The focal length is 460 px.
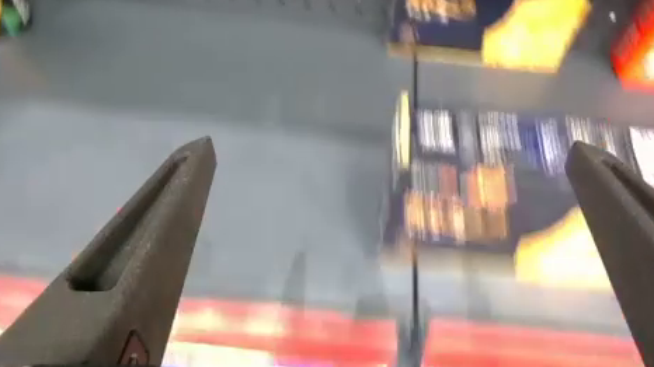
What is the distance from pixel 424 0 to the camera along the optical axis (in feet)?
1.30

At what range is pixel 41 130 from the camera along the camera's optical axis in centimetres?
36.9

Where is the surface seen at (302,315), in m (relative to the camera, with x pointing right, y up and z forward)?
(-0.014, -0.081, 0.286)

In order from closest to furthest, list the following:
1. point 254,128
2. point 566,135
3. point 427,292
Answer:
1. point 566,135
2. point 427,292
3. point 254,128

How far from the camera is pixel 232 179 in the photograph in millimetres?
346

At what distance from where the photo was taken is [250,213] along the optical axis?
0.33m

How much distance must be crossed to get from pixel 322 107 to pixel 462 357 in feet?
0.75

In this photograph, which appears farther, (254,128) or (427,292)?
(254,128)

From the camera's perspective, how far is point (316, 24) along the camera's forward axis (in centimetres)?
47.2

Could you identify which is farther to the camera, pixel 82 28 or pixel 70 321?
pixel 82 28

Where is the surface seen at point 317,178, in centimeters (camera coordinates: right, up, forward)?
(-0.6, 0.4, 34.9)

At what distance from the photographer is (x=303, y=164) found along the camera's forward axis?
1.173ft

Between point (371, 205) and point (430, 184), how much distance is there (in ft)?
0.32

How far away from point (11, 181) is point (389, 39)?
329 millimetres

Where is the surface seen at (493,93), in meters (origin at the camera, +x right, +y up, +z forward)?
(0.154, 0.083, 0.411)

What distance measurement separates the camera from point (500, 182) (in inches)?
9.37

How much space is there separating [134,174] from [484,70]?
321 millimetres

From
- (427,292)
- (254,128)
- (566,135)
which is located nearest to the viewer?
(566,135)

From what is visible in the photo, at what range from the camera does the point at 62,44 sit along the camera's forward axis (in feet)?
1.43

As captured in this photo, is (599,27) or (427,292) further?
(599,27)

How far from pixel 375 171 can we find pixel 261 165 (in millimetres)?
87

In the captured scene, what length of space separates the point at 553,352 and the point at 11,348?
0.29 metres

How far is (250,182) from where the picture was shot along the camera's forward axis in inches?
13.57
